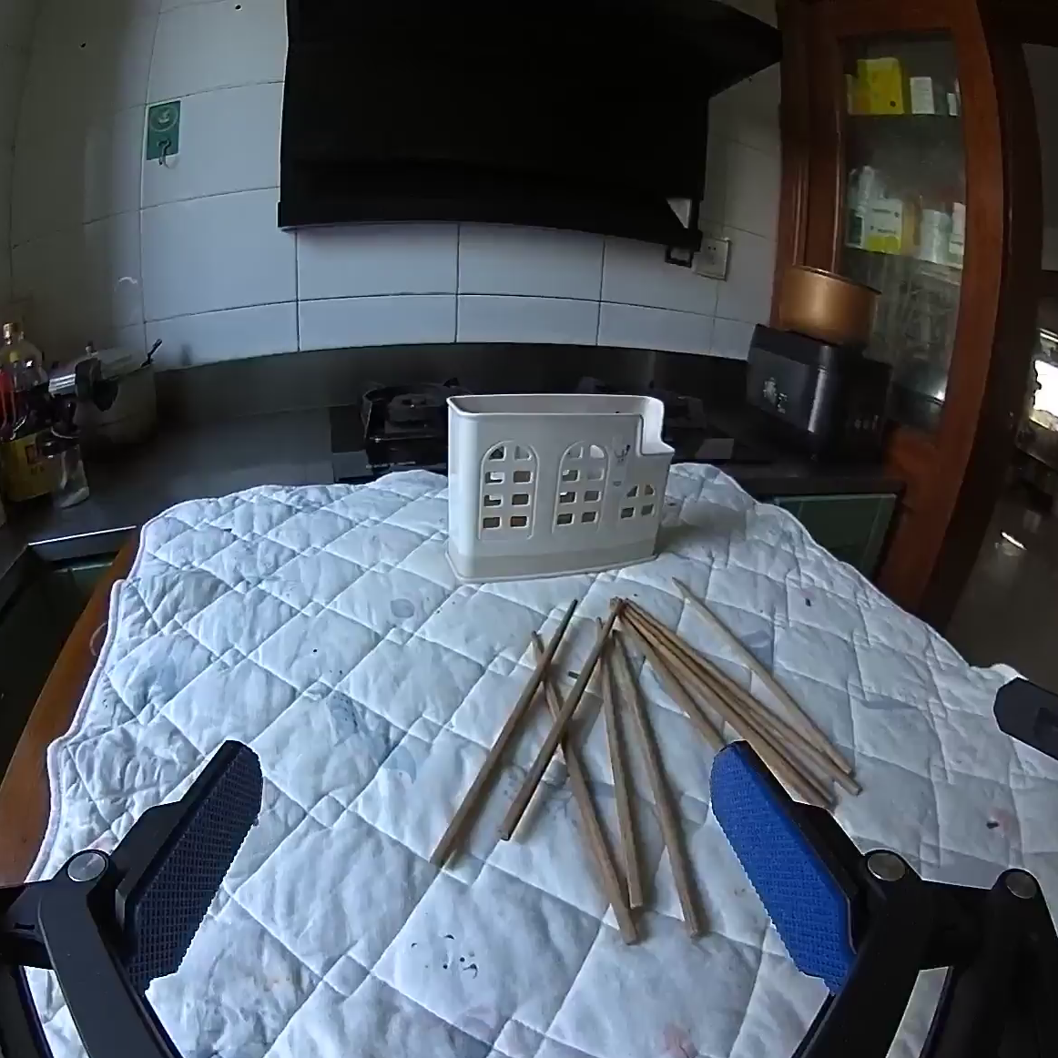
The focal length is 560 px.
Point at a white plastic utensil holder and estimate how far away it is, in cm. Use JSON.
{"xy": [557, 488], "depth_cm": 44.0}
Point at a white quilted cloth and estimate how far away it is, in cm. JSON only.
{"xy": [343, 693], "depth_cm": 35.0}
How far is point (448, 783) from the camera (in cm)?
28.9
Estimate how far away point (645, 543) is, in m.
0.503
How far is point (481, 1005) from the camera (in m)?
0.184
